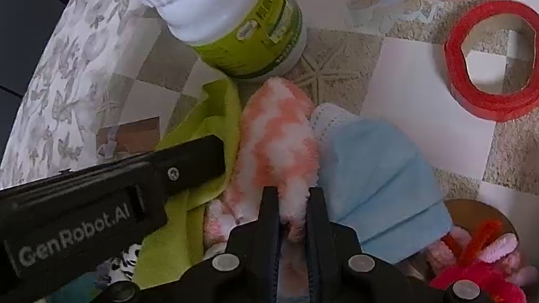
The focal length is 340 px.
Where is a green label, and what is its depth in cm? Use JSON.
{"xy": [261, 42], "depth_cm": 16.6}
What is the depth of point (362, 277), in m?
0.07
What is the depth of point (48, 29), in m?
1.12
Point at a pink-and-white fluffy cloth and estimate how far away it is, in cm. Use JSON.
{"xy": [277, 145], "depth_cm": 13.1}
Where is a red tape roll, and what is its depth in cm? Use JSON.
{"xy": [486, 17], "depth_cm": 13.5}
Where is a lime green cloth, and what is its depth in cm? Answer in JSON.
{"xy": [169, 250], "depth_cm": 11.1}
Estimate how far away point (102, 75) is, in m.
0.31
